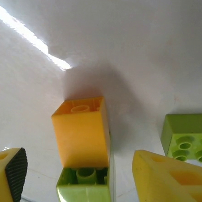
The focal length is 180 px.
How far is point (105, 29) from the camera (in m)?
0.103
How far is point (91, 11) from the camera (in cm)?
9.8
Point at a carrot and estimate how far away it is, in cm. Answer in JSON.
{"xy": [82, 152], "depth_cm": 11.2}
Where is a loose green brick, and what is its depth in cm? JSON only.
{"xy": [190, 136], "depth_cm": 12.3}
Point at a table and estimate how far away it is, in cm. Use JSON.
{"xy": [0, 51], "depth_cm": 12.0}
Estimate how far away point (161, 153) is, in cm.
16.8
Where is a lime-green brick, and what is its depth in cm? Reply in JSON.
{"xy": [84, 186], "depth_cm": 10.1}
